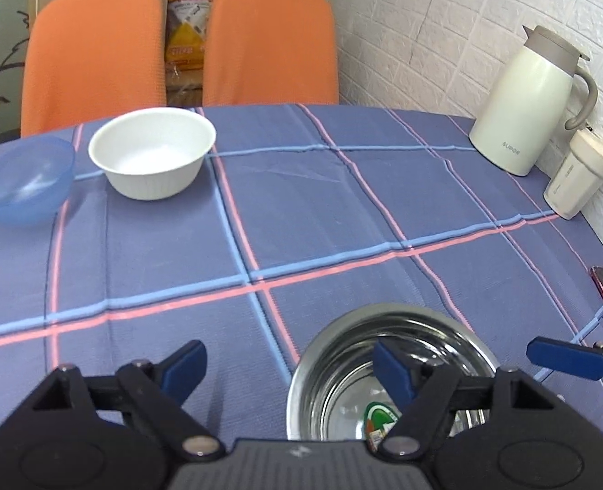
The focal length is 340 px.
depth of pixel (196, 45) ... 94.6 cm
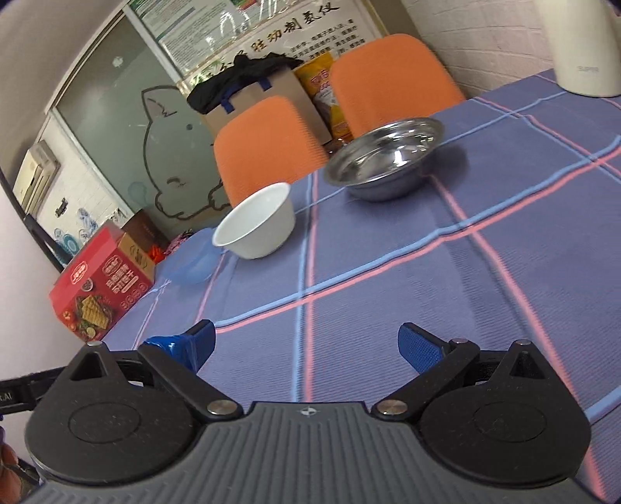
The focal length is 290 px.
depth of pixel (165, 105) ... 121.4 cm
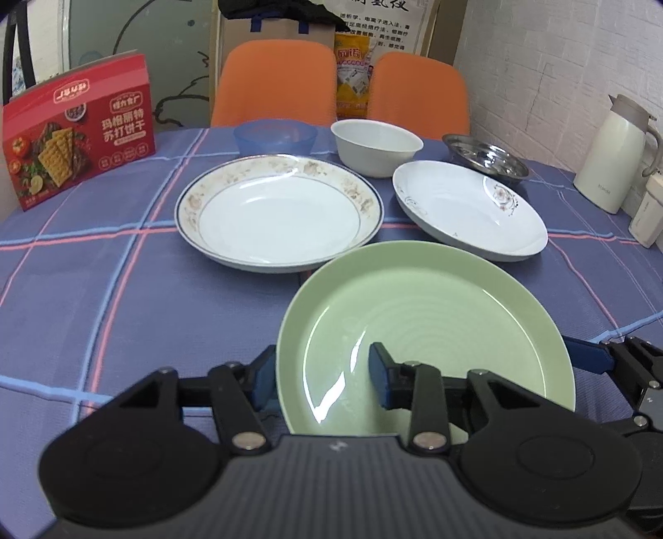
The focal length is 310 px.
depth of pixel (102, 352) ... 15.0 cm
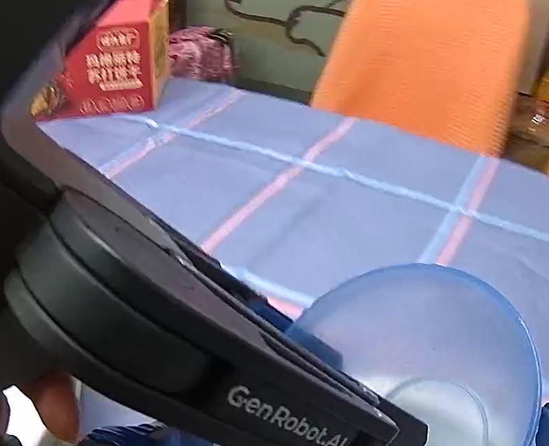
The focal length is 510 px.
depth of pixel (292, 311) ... 32.4 cm
